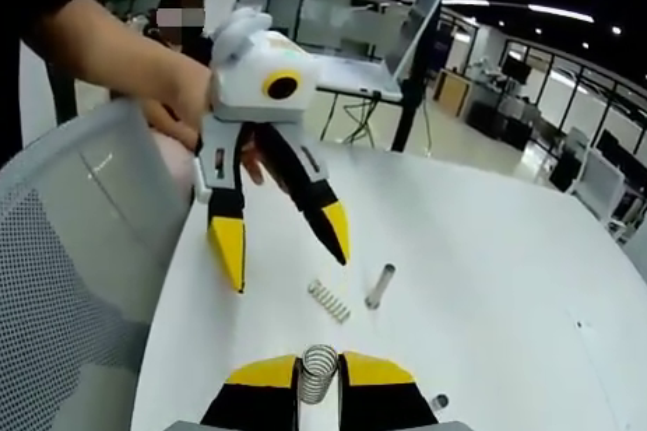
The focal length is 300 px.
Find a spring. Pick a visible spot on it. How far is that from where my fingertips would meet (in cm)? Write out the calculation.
Where the fingertips would meet: at (318, 362), depth ~ 12.5 cm
Spring: at (323, 295), depth ~ 29.6 cm
Ahead = object depth - fingertip depth = 29.6 - 12.5 = 17.1 cm
Right of the fingertips ~ 1.0 cm
Down from the fingertips ~ 0.8 cm
Straight-line distance = sqrt(ahead**2 + right**2 + down**2) = sqrt(17.1**2 + 1.0**2 + 0.8**2) = 17.1 cm
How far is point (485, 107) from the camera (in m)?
4.05
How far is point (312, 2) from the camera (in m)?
4.33
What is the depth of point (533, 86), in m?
4.13
